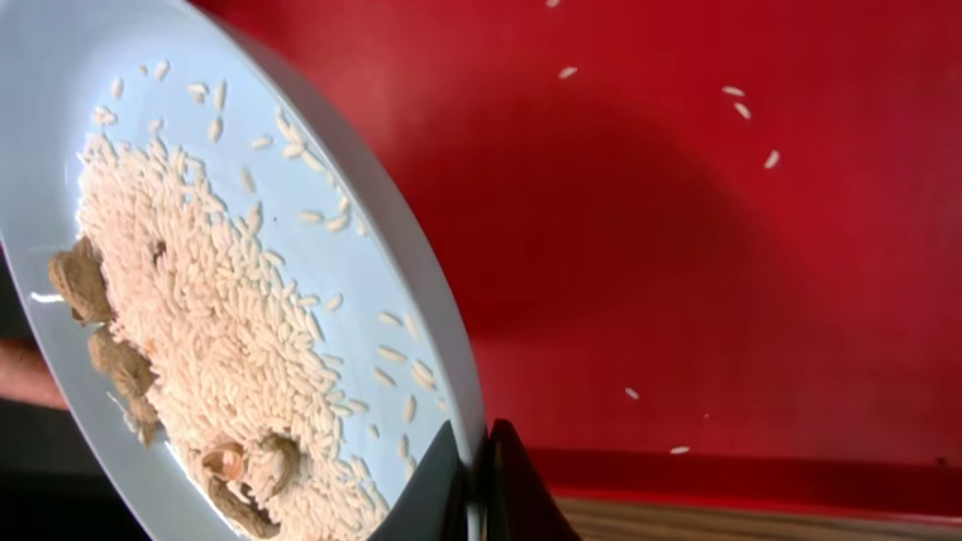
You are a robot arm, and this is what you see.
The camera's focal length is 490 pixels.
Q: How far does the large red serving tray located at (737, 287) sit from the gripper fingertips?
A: 5.6 inches
